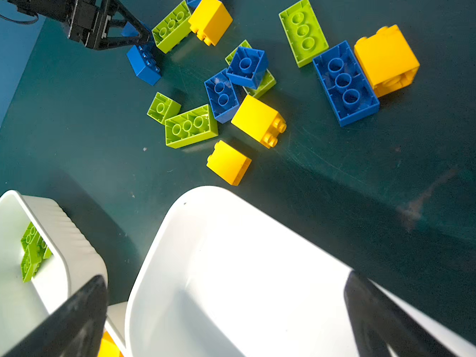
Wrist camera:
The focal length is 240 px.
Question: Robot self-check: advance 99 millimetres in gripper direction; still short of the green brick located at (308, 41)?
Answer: yes

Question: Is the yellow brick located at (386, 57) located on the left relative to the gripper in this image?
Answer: no

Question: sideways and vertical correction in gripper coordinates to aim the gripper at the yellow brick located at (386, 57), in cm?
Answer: 13.2 to the right and 6.4 up

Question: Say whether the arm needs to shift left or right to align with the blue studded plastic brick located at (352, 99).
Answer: right

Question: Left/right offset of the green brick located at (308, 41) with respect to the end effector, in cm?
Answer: 9.1 to the right

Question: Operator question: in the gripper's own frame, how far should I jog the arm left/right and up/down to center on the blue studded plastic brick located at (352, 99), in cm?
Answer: 12.0 to the right and 3.0 up

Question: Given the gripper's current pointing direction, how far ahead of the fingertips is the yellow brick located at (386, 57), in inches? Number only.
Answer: 5.4

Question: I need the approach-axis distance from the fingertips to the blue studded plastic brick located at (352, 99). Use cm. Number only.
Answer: 14.9

